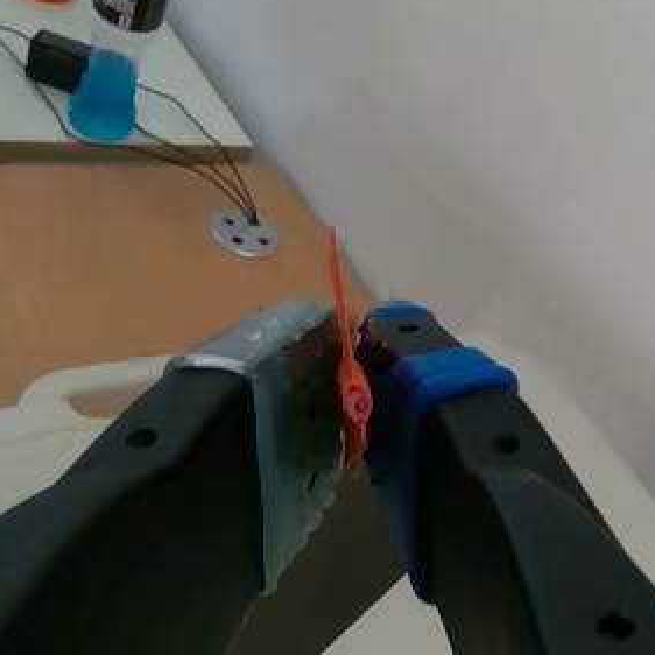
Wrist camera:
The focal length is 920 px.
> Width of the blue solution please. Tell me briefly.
Just about 0.058 m.
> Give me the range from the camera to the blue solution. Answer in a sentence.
It's about 0.956 m away.
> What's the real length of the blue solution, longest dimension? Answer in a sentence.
It's about 0.090 m long.
